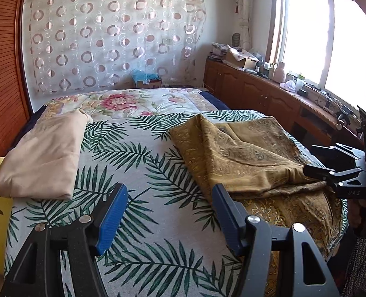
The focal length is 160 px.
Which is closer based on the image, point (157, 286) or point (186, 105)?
point (157, 286)

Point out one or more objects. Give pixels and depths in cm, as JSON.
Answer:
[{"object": "folded beige cloth", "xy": [45, 153], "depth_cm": 18.8}, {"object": "palm-leaf bedspread", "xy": [130, 159], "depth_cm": 26.2}, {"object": "golden-brown patterned cloth", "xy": [250, 159], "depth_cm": 26.2}]

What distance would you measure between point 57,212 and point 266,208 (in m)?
0.277

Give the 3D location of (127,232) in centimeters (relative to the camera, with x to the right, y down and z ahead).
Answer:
(-6.2, 9.7, 16.5)

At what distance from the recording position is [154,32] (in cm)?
149.4

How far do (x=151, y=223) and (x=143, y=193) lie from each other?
47 millimetres

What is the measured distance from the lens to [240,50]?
66.15 inches

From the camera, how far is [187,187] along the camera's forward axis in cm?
23.2

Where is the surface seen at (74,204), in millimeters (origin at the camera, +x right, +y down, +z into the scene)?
(-141, 75, 176)

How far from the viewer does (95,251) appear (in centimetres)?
5.4

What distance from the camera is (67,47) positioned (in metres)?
1.184

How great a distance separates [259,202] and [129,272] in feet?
0.593

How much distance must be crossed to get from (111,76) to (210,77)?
3.933ft

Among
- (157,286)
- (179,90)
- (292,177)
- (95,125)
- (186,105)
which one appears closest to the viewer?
(157,286)

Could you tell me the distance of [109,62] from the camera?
150.2 centimetres

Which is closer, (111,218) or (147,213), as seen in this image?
(111,218)

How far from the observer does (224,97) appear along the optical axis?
5.903 feet

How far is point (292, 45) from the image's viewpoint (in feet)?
4.069
